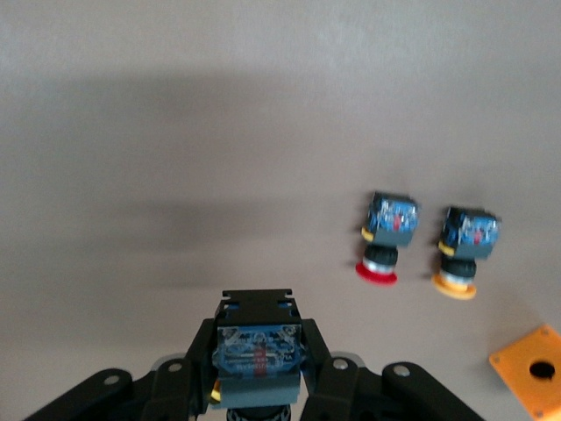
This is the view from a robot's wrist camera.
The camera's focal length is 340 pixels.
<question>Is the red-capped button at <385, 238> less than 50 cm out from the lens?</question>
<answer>yes</answer>
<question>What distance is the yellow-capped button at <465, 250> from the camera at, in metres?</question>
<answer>0.289 m</answer>
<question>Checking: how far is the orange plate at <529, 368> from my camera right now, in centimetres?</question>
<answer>34.2 cm</answer>
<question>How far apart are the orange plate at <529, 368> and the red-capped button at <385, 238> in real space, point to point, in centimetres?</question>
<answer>22.4 cm</answer>
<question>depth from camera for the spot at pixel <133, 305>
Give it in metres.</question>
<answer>0.335 m</answer>
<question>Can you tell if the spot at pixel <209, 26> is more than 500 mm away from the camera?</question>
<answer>no</answer>
